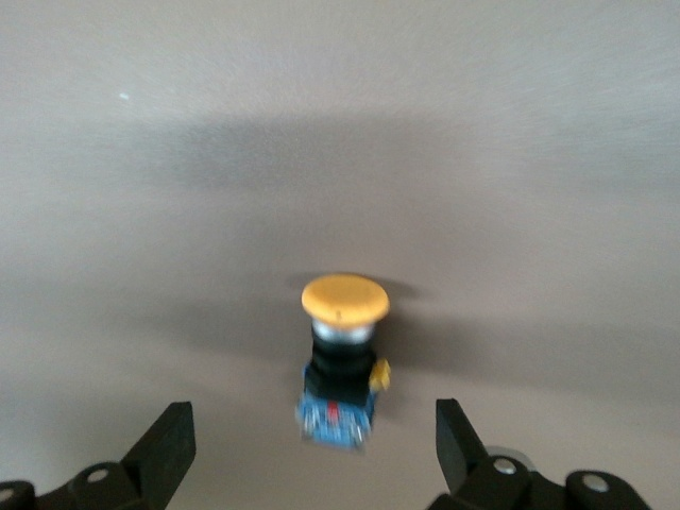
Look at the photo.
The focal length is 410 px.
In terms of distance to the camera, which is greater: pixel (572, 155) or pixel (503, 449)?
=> Pixel (503, 449)
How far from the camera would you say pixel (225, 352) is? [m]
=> 0.232 m
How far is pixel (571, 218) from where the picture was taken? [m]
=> 0.171 m
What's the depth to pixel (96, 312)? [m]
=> 0.246 m
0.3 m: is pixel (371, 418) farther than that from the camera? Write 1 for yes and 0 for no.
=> 0
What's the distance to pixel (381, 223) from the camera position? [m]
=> 0.190 m
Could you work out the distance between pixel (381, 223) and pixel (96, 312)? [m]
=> 0.182 m
